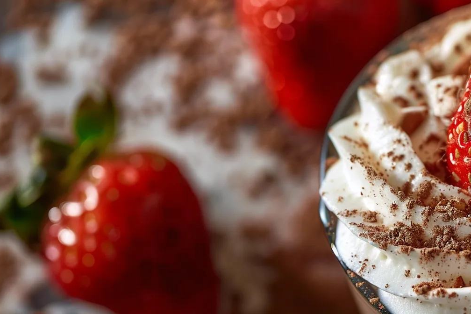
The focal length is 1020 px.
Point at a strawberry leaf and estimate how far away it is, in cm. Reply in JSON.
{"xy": [54, 171], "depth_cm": 22.4}
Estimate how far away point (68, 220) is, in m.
0.217
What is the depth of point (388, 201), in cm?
16.6
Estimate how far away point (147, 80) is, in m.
0.274
